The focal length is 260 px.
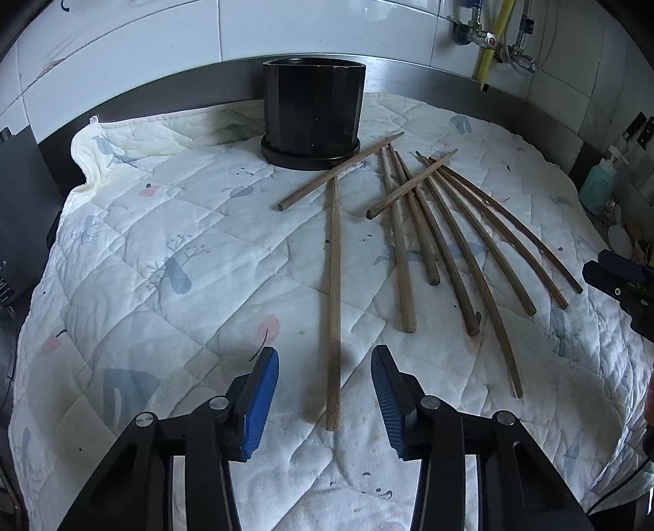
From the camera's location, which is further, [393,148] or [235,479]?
[393,148]

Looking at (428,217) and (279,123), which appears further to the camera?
(279,123)

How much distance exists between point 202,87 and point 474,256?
1.172 feet

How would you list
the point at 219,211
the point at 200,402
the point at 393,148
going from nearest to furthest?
the point at 200,402
the point at 219,211
the point at 393,148

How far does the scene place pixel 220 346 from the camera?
0.133 meters

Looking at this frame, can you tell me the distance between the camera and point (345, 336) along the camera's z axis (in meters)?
0.143

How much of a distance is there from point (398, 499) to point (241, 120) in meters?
0.401

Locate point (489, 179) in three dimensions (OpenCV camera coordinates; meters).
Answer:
(0.215, -0.118, 0.290)

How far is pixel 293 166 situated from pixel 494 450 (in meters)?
0.269

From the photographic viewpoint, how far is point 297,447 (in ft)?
0.336

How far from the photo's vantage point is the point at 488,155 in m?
0.343

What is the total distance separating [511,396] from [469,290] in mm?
81

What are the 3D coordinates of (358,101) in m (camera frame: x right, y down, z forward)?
(0.032, -0.166, 0.228)

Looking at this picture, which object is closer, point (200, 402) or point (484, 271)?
point (200, 402)

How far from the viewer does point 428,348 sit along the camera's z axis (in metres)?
0.140

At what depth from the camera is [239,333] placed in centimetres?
14.0

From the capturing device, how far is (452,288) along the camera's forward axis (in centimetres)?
16.8

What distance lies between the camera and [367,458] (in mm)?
100

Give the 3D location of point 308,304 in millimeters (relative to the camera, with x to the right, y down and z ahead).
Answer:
(-11, 23, 155)

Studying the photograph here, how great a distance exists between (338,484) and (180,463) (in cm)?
8.0

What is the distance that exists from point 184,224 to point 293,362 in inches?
5.85

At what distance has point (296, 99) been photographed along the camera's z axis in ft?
0.675

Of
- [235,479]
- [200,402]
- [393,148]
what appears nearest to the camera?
[235,479]
